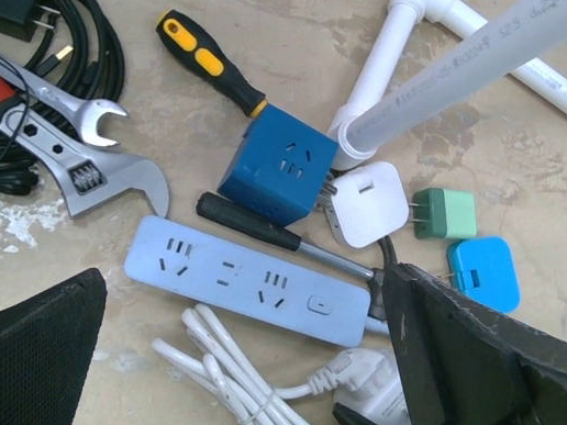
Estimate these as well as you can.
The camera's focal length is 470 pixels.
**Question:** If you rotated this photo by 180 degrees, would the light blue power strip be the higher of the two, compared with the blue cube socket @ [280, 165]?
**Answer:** yes

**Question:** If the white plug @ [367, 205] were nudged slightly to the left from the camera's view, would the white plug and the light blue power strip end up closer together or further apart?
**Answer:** closer together

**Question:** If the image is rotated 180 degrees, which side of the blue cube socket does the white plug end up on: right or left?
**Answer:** left

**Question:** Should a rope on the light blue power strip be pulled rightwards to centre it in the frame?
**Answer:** yes

